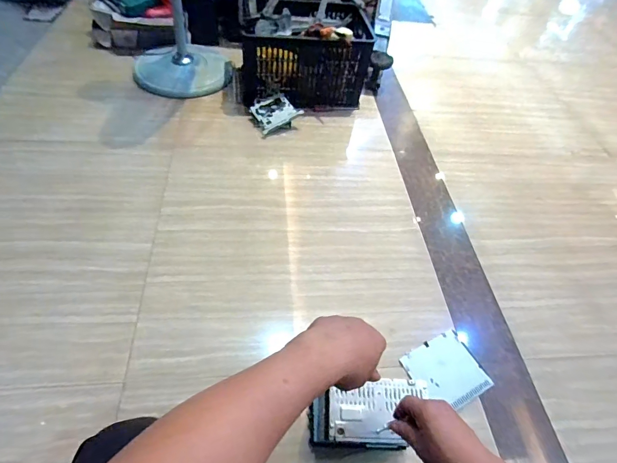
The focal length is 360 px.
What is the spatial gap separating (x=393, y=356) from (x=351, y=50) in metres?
1.102

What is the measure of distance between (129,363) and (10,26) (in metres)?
2.006

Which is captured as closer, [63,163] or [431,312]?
[431,312]

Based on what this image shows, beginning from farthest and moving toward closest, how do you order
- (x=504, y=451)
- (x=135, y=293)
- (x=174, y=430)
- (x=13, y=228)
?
1. (x=13, y=228)
2. (x=135, y=293)
3. (x=504, y=451)
4. (x=174, y=430)

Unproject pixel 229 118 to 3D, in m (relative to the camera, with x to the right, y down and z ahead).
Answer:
(-0.320, -0.459, 1.481)

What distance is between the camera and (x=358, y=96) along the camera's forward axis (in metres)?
1.550

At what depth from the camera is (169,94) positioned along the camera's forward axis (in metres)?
1.494

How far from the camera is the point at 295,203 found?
1200mm

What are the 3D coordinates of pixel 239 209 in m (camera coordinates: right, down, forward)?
(-0.221, -0.072, 1.168)

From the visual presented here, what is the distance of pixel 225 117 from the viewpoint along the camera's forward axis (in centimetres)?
148.5

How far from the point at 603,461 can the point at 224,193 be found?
3.930 ft

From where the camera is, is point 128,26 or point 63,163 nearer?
point 63,163

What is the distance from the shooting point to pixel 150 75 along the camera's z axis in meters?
1.546

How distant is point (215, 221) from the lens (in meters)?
1.127

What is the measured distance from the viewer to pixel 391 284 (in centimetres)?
100.1

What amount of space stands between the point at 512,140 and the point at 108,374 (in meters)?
1.552

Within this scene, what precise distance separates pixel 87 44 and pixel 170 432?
2.065 m

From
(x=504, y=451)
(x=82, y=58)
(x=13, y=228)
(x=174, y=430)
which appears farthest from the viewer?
(x=82, y=58)

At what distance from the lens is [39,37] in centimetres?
177.7

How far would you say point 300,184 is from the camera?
48.79 inches

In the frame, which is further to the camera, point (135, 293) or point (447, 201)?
point (447, 201)

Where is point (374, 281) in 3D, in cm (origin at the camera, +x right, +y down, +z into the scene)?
(18.2, 13.8, 101.1)

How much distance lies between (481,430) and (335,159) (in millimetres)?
947
